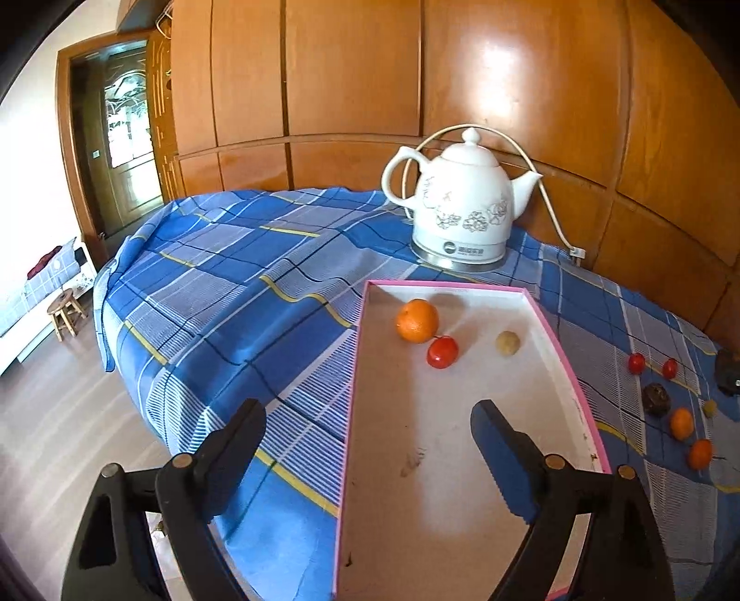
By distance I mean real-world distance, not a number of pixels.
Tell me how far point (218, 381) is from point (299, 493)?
13.1cm

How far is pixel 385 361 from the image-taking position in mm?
254

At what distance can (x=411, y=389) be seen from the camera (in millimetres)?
231

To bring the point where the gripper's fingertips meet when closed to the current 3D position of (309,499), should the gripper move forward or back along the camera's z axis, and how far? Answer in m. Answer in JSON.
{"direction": "forward", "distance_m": 0.032}

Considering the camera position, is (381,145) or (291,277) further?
(381,145)

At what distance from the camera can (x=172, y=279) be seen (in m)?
0.389

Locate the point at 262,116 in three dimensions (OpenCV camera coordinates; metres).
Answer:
(-0.302, -0.593, 0.619)

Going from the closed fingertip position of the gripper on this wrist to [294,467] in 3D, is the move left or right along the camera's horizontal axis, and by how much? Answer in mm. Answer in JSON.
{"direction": "left", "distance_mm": 51}

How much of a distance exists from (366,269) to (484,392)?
0.734ft

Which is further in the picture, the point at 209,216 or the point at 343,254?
the point at 209,216

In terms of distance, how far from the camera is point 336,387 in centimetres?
23.7

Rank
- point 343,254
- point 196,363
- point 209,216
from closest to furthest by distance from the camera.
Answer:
1. point 196,363
2. point 343,254
3. point 209,216

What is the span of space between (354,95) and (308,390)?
0.614 meters

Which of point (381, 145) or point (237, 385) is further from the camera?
point (381, 145)

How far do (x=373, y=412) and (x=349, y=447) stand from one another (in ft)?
0.171

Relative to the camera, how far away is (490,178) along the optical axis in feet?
1.027

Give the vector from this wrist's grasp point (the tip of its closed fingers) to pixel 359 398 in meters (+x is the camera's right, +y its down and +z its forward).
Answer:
(-0.006, 0.025, 0.089)

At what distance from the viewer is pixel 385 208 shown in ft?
1.853

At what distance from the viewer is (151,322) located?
304 millimetres

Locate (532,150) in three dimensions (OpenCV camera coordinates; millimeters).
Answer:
(299, -313, 380)

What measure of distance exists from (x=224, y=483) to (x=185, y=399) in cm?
18.7

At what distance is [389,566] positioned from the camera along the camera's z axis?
12.5 centimetres

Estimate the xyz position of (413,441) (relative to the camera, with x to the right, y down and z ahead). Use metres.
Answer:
(0.034, 0.088, 0.195)

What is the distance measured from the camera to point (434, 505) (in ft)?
0.512

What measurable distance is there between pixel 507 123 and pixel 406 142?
218mm

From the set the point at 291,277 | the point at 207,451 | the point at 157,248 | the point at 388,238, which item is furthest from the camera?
the point at 157,248

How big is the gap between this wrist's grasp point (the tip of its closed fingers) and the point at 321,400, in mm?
106
